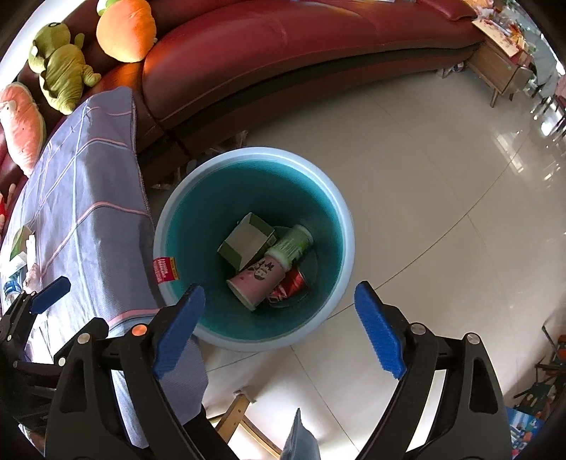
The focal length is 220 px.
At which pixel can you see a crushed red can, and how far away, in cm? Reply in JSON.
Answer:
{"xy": [288, 283], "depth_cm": 38.8}

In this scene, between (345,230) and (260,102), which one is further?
(260,102)

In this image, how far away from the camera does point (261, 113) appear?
2.012 ft

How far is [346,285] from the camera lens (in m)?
0.20

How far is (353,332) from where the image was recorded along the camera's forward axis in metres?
0.56

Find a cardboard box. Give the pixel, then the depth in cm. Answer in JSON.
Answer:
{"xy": [247, 241], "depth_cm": 37.7}

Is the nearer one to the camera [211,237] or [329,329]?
[211,237]

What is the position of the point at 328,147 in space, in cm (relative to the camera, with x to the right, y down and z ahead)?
(17.1, -28.6, 71.9)

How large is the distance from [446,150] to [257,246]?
0.87m

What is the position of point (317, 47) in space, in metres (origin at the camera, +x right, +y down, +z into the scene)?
(0.101, -0.486, 0.427)

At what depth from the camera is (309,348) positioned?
1.854 feet

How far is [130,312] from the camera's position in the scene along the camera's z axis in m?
0.17

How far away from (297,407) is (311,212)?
612mm

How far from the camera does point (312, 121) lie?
75.4 centimetres

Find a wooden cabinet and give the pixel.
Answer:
[502, 71]

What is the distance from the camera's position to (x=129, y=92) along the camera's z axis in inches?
14.09

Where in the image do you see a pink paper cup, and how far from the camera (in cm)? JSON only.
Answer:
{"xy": [256, 279], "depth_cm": 34.0}

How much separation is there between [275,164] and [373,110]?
2.474 feet

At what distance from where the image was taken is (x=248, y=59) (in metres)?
0.41

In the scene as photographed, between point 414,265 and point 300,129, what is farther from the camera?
point 300,129

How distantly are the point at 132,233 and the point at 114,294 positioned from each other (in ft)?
0.31
